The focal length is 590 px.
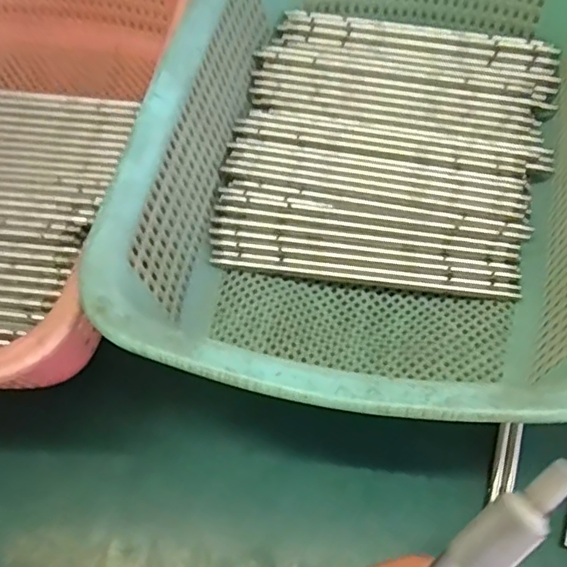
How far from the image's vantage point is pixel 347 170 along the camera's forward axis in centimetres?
33.5

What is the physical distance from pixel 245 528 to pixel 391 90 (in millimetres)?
258

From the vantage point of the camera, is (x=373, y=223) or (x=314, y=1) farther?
(x=314, y=1)

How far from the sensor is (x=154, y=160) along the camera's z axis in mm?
282

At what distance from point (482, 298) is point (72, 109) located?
269 mm

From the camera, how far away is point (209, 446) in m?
0.285

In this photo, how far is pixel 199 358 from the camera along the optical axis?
0.711 ft

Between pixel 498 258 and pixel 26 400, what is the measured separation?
0.252 metres

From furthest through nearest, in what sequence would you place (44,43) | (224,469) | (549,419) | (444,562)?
(44,43)
(224,469)
(549,419)
(444,562)

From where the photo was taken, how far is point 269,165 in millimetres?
338

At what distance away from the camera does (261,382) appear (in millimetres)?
209

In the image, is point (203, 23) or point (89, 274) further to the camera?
point (203, 23)

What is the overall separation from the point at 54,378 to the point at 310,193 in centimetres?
16.2

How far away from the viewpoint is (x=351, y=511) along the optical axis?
0.870ft

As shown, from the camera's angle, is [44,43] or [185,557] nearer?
[185,557]

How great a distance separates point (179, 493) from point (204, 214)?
14.7 centimetres

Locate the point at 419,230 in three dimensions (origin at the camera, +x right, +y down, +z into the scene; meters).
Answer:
(0.073, -0.027, 0.316)

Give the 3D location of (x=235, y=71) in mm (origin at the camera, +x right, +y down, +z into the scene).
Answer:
(-26, -117, 360)

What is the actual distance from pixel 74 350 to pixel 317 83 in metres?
0.204

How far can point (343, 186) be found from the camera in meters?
0.330

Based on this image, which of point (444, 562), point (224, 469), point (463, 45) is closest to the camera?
point (444, 562)

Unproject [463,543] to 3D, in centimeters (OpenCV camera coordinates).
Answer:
(5.6, 8.1, 16.8)

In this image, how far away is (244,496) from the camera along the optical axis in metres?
0.272
